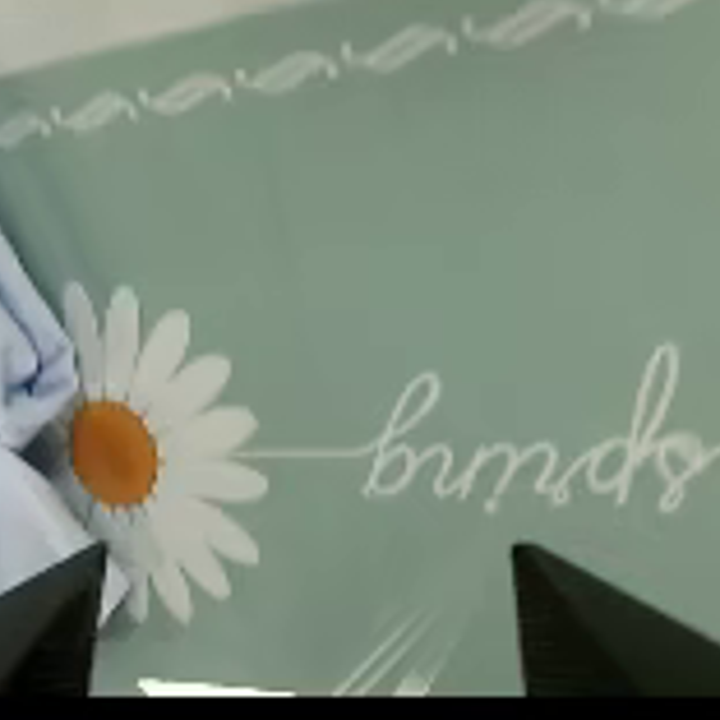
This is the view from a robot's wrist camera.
[request] how far away is the spot at pixel x=182, y=343 from the camera in this shot
I need it in millimeters. No need to be exact.
[reply] I'd say 343 mm.
[request] The spot at pixel x=173, y=283 — depth? I need it in millimeters. No need to be exact.
[reply] About 339 mm.
[request] Let me know the depth of the spot at pixel x=237, y=440. I need it in millimeters. No need to be exact.
[reply] 341 mm.
[request] Estimate the camera's range to the spot at pixel x=219, y=630. I need it in millimeters. No need to be exact.
[reply] Depth: 367 mm.
[request] When you look at this picture and think about how far things are from the camera, which would you say is nearer, the spot at pixel x=43, y=510 or the spot at pixel x=413, y=279?
[reply] The spot at pixel x=413, y=279 is closer.
